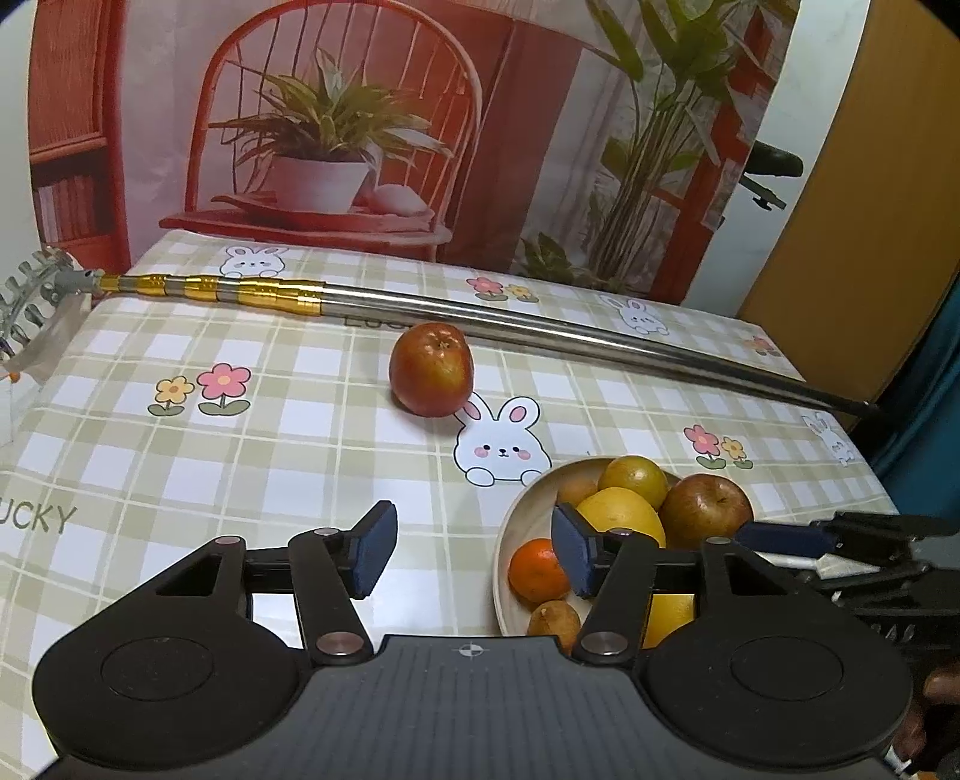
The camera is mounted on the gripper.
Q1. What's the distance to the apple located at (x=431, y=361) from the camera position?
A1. 29.1 centimetres

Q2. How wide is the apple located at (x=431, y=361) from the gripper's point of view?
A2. 5.8 centimetres

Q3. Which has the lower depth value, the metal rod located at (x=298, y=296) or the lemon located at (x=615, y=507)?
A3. the lemon

